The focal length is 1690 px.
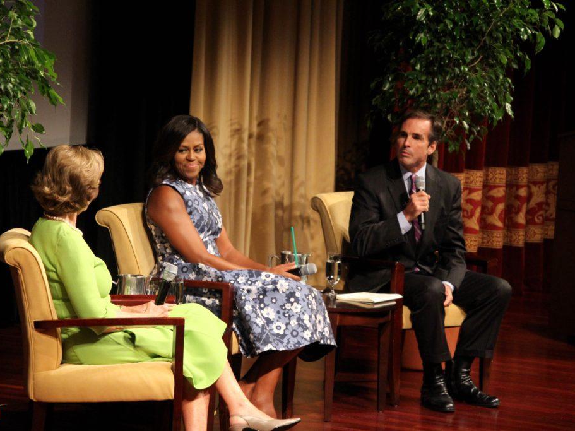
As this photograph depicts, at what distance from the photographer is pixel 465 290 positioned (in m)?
8.13

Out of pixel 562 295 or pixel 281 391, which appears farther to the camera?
pixel 562 295

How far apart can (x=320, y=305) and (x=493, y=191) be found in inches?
304

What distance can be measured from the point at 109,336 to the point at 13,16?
1.06m

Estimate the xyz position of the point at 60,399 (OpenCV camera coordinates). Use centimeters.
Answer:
(-70, 56, 518)

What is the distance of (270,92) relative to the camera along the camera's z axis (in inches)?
426

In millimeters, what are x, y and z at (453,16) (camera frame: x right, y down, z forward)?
(899, -1080, 9171)

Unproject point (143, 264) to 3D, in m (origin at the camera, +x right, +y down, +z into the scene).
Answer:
(-0.60, 0.21, 7.10)

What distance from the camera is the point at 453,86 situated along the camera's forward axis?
972cm

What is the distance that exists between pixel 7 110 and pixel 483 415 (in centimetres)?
314

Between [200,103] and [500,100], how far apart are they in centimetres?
180

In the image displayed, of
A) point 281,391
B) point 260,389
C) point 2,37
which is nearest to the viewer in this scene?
point 2,37

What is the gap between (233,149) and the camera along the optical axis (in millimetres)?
10547

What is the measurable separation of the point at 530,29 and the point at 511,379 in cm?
200

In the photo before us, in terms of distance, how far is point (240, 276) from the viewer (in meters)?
6.80

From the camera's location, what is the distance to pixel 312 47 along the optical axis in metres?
11.1

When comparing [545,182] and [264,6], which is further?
[545,182]

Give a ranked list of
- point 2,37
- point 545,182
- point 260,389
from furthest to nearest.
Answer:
point 545,182 > point 260,389 > point 2,37

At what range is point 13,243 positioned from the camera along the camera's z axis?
16.6ft

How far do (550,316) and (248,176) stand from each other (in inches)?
84.1

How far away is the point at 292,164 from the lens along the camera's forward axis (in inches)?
440

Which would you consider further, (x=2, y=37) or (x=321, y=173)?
(x=321, y=173)

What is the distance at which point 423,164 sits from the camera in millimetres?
8445
